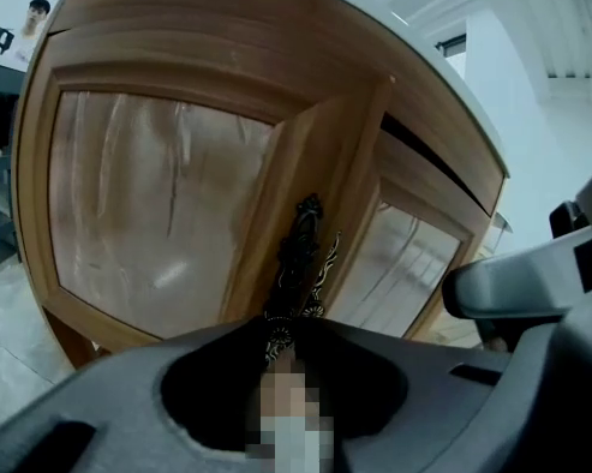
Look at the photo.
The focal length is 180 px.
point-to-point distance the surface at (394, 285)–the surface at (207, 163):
220 millimeters
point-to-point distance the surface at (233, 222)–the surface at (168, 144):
75 millimeters
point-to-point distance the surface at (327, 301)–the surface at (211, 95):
193 millimeters
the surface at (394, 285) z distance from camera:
194 millimeters
